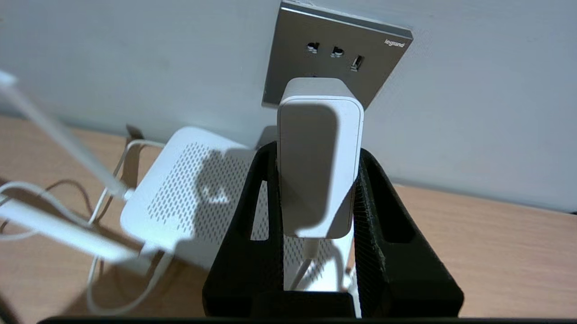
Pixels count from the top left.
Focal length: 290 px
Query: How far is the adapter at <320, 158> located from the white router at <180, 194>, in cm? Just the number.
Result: 20.4
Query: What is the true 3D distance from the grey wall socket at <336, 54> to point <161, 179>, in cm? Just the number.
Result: 19.1
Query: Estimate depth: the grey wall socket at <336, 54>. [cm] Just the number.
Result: 20.8
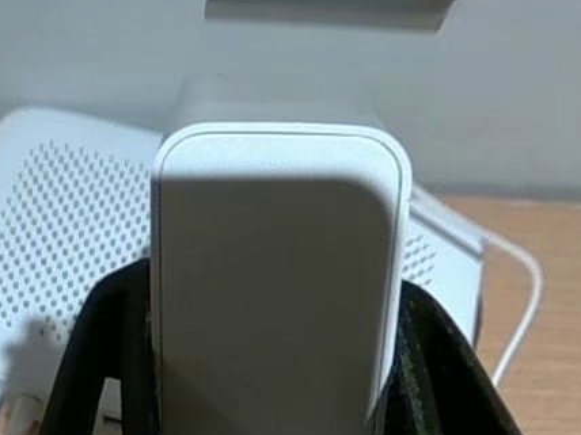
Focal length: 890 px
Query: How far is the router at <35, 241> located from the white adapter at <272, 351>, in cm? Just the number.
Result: 24.0
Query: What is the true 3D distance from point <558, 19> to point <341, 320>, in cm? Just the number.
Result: 27.8
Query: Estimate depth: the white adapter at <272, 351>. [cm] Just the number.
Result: 10.6
